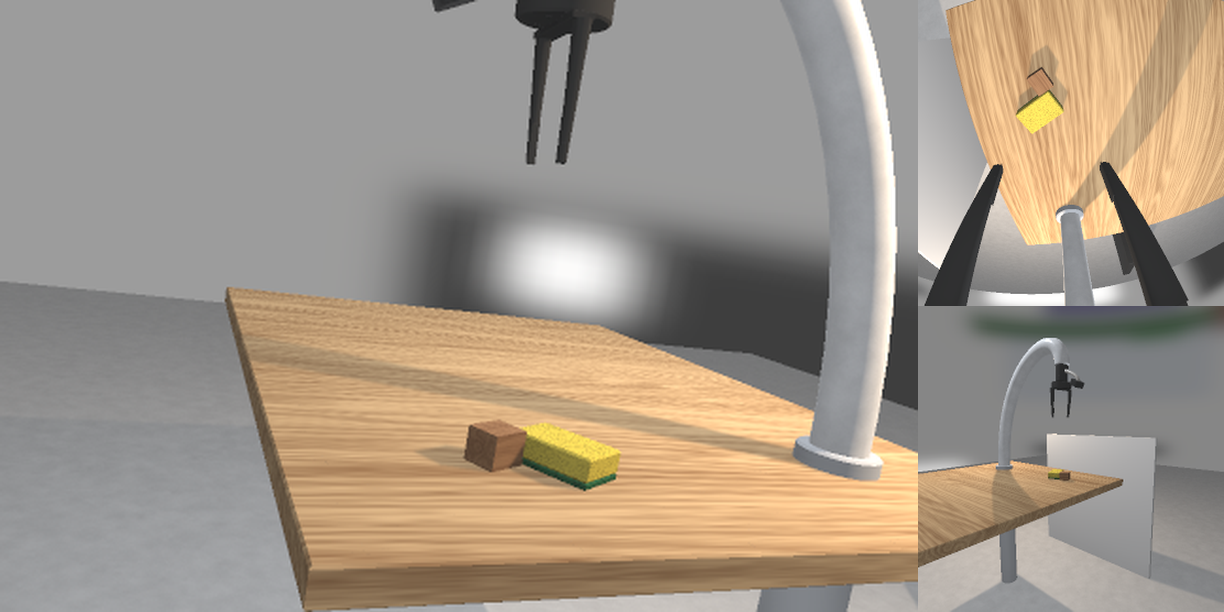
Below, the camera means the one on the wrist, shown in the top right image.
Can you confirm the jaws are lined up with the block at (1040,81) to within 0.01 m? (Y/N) N
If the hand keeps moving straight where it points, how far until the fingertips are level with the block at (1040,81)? 23.5 cm
